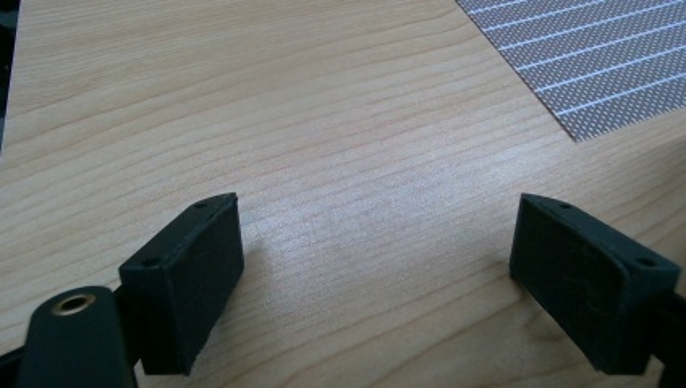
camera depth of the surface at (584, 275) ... 0.068 m
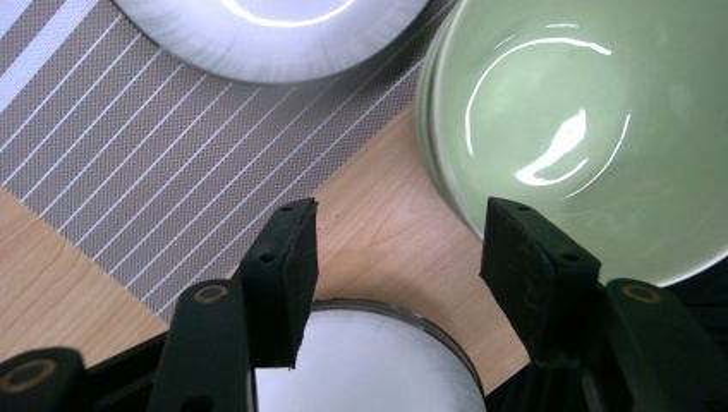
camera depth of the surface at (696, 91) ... 0.151 m
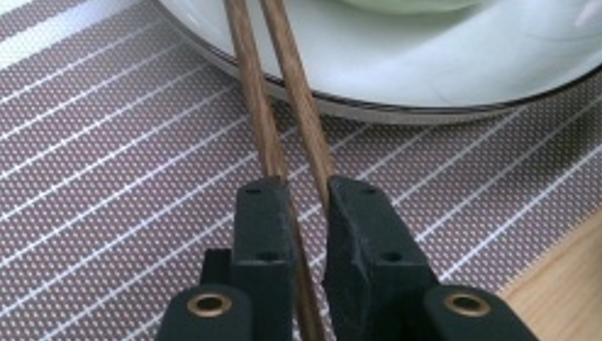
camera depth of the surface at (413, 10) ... 0.172 m
